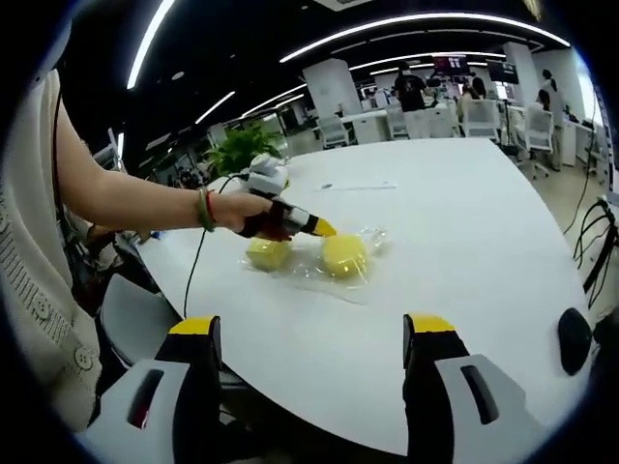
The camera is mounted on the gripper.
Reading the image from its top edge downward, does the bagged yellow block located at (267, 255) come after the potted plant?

Yes

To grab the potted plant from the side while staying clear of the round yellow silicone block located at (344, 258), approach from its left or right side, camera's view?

Left

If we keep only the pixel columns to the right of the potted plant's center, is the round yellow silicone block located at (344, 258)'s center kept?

Yes

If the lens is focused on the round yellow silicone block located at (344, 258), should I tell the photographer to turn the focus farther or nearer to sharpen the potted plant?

Farther

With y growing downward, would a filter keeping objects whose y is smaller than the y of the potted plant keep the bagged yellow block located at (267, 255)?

No

